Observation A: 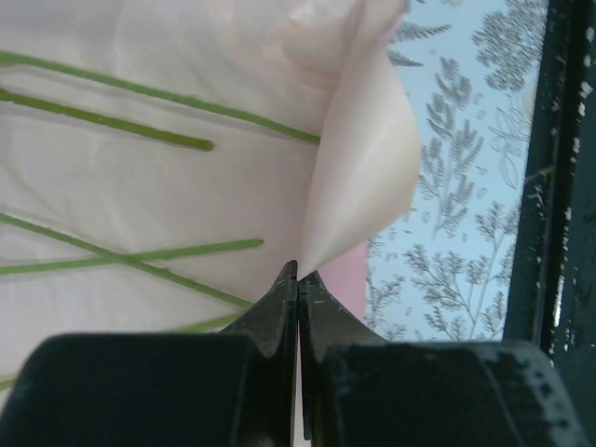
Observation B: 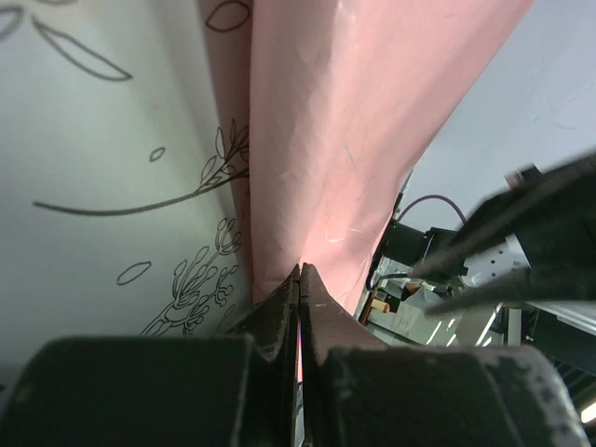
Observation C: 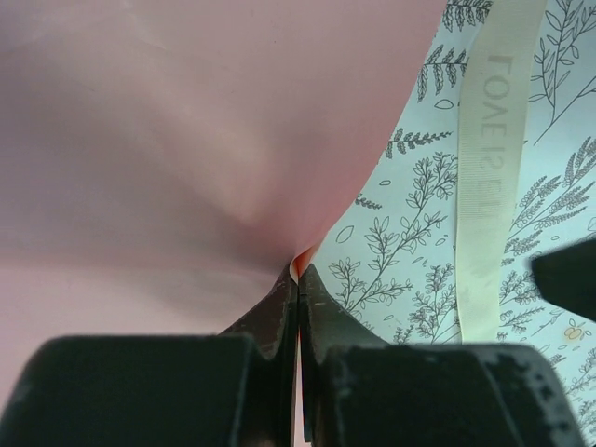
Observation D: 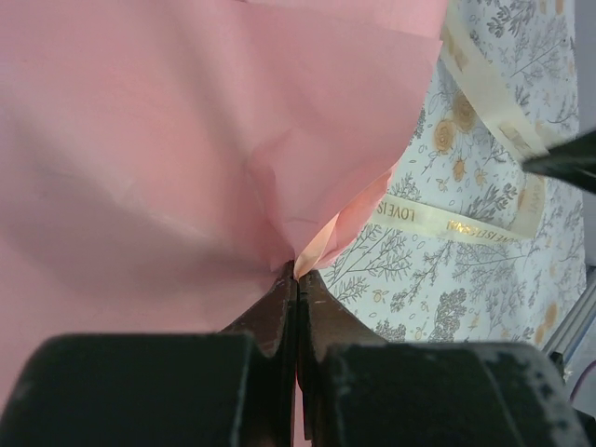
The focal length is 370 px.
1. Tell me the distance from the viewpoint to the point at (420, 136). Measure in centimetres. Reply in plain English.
It's about 29.9 centimeters away.
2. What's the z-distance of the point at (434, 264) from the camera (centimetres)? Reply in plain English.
Depth: 33.0 centimeters.
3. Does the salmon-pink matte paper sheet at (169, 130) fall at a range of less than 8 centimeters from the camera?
No.
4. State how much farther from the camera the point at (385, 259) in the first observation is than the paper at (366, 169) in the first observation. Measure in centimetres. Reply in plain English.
It's 9.6 centimeters deeper.
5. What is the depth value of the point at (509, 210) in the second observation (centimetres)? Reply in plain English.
Estimated at 18.9 centimeters.
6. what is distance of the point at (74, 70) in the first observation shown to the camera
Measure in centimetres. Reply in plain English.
Roughly 23.4 centimeters from the viewpoint.
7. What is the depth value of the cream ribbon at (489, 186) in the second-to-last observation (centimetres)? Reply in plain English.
The camera is 17.2 centimeters from the cream ribbon at (489, 186) in the second-to-last observation.
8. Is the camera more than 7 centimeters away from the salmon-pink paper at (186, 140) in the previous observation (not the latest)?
Yes.
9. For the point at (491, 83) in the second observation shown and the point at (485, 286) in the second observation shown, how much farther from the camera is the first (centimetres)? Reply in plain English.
Approximately 49.4 centimeters.
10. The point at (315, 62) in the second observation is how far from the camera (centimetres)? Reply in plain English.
Roughly 8.7 centimeters from the viewpoint.
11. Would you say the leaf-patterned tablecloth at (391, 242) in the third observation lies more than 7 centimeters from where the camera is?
Yes.
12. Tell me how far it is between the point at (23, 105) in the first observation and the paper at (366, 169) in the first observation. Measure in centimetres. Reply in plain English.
About 23.8 centimeters.
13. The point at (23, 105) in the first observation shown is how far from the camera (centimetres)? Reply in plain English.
Around 23.7 centimeters.
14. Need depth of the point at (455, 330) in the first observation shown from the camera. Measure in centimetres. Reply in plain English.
About 23.3 centimeters.
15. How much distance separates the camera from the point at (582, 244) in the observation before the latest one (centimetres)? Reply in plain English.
9.8 centimeters.
